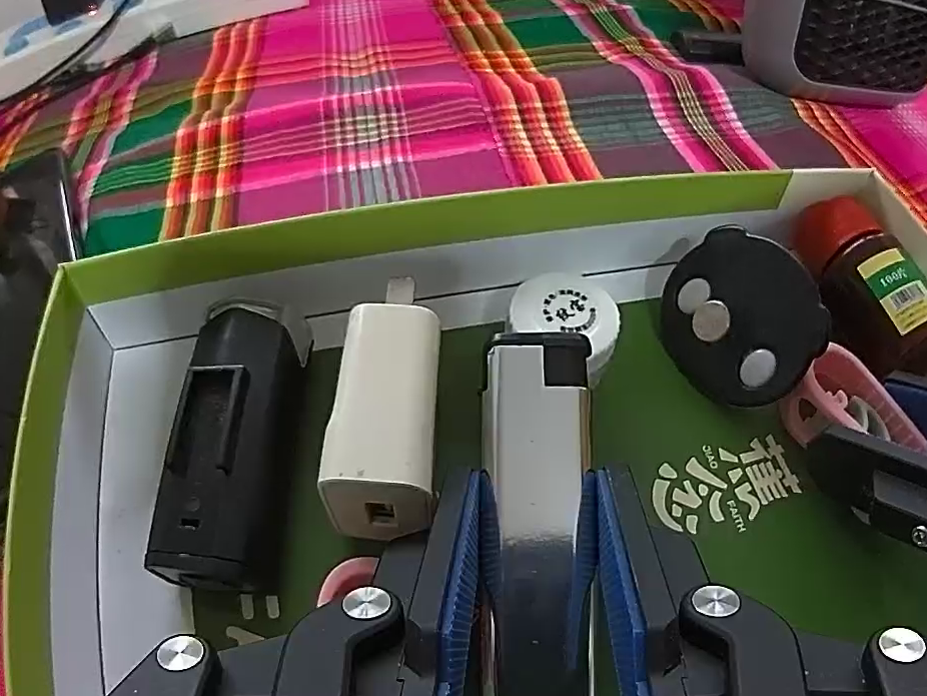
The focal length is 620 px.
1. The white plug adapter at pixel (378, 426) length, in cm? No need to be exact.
5 cm.
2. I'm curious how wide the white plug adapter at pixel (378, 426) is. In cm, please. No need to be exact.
2 cm.
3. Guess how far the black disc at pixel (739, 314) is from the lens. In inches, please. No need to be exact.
6 in.
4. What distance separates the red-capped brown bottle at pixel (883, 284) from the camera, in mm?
152 mm.
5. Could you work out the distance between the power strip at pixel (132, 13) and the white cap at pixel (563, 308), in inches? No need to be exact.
13 in.
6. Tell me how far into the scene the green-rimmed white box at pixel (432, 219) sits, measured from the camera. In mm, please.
145 mm.
